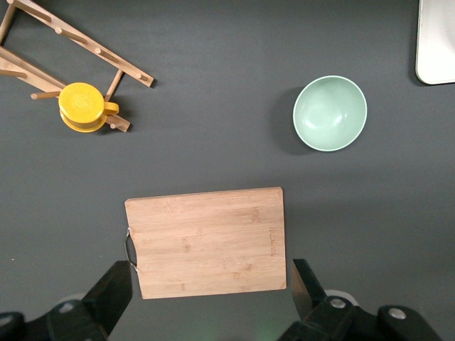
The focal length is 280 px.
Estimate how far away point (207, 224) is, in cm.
58.5
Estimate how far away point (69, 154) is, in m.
0.56
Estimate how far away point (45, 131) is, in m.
0.56
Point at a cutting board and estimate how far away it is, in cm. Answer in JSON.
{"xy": [214, 243], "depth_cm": 59.4}
